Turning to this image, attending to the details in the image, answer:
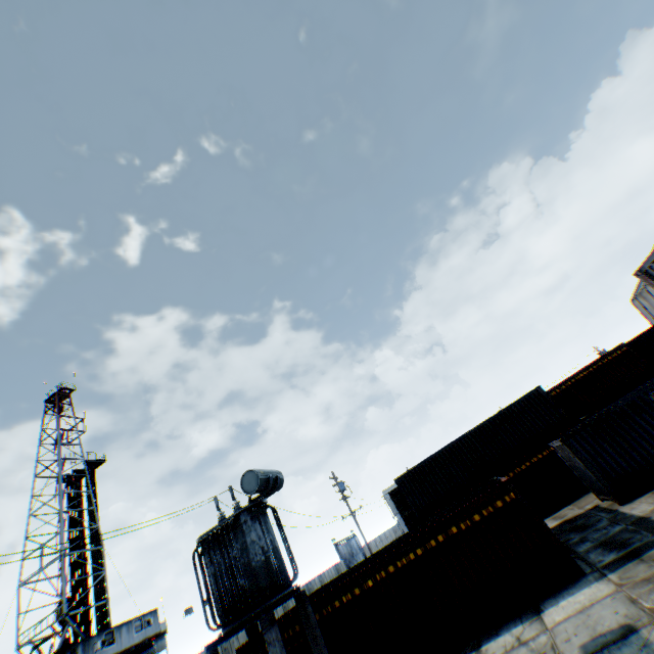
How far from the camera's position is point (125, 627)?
27.2 meters

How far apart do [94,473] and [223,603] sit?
124 ft

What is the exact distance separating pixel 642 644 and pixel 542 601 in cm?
446

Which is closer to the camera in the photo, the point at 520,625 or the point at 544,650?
the point at 544,650

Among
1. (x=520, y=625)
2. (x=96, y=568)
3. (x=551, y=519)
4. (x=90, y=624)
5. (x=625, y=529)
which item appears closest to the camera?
(x=520, y=625)

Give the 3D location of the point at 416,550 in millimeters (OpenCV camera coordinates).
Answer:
(3170, 7916, 11594)

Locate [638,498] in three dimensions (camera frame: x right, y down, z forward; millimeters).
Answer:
(12341, 6788, 12969)

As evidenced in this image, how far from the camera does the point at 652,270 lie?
998 centimetres

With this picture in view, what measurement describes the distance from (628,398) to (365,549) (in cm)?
6939

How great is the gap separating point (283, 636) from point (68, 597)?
3197cm

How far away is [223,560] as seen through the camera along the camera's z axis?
1057cm

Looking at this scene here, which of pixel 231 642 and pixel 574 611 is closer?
pixel 574 611

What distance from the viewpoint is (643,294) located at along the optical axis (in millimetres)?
44938

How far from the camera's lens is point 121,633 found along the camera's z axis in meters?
26.7

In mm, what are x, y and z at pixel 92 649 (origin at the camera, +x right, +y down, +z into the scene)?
(-17650, 24263, 24609)

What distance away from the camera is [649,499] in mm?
12195

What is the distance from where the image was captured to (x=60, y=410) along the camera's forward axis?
131 ft

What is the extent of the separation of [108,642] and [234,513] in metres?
27.2

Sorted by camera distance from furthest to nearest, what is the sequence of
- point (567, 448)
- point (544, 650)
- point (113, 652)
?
point (113, 652) > point (567, 448) > point (544, 650)

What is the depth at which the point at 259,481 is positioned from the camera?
11344mm

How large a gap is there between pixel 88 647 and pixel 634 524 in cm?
3574

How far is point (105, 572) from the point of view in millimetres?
31953

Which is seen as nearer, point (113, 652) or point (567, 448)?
point (567, 448)
